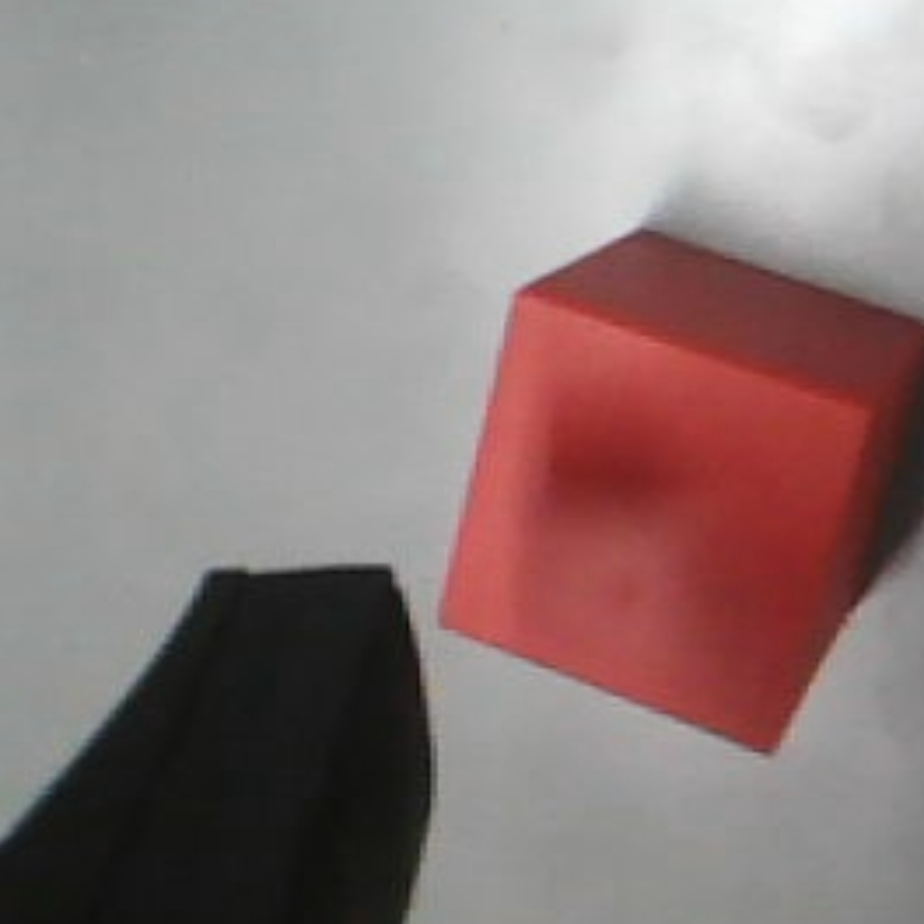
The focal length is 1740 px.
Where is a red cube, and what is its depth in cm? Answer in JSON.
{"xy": [698, 418], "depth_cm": 15.8}
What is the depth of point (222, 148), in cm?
20.1
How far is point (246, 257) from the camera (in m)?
0.203
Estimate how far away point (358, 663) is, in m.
0.100
